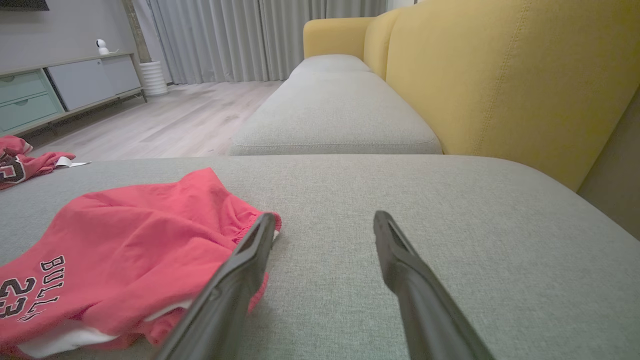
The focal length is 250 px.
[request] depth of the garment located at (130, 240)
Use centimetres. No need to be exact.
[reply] 18 cm or so.
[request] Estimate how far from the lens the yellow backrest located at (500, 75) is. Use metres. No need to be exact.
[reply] Looks like 0.46 m.
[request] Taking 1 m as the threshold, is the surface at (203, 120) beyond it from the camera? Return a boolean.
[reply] true
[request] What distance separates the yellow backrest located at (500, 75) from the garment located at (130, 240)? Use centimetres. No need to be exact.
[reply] 62 cm or so.
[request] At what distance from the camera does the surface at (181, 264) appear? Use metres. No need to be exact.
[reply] 0.16 m or so.
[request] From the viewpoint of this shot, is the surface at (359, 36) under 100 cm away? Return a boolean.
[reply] false
